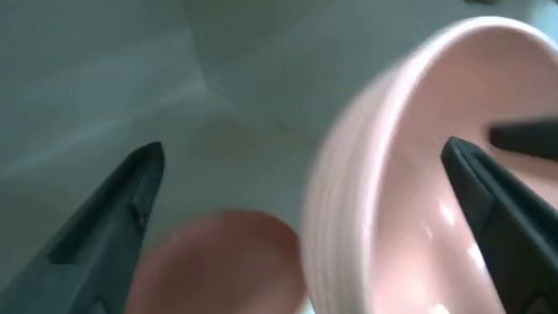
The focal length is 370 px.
Query: Please report the distance between the lens and pixel (54,171). Tell me briefly.
Result: I'd say 0.546 meters.
Query: Find the smaller red bowl. Give the pixel, then the depth in meters.
Result: (215,281), 0.352 meters
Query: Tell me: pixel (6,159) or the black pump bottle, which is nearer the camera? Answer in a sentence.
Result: This image doesn't seem to have a black pump bottle in it.
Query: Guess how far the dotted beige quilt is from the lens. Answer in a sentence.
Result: No dotted beige quilt in view, so I can't say.
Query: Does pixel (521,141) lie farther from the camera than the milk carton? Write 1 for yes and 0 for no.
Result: I can't see the milk carton here.
Query: Guess how far pixel (439,182) is from the lens. Tell me briefly.
Result: About 0.183 meters.
